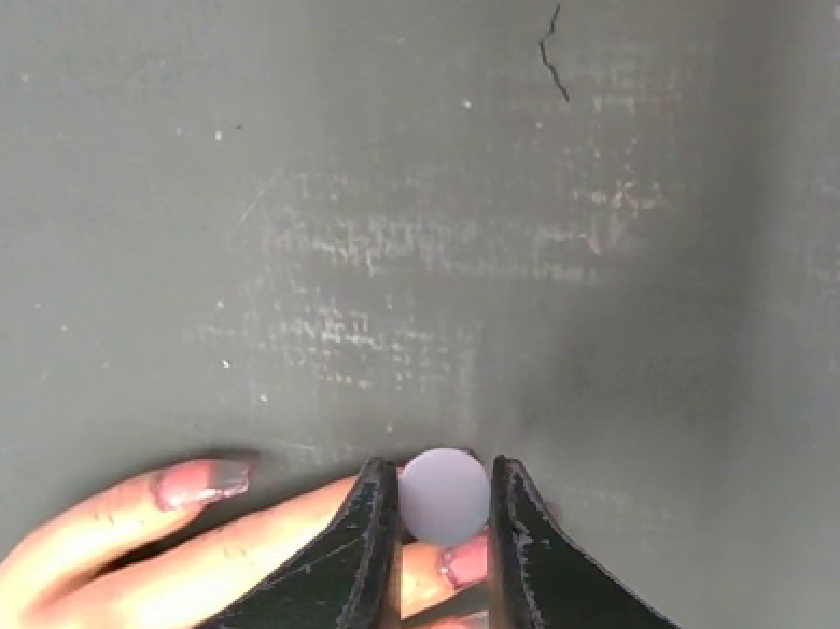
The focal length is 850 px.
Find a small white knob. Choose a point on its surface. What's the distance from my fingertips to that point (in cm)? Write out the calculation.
Where the fingertips would meet: at (452, 477), depth ≈ 14.9 cm
Small white knob: at (446, 492), depth ≈ 13.2 cm
Ahead = object depth - fingertip depth = 13.2 - 14.9 = -1.7 cm
Right of the fingertips ≈ 0.0 cm
Down from the fingertips ≈ 0.0 cm
Straight-line distance = sqrt(ahead^2 + right^2 + down^2) = sqrt((-1.7)^2 + 0.0^2 + 0.0^2) = 1.7 cm
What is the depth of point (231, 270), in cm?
19.1
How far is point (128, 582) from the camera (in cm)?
20.1
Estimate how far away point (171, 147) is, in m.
0.187
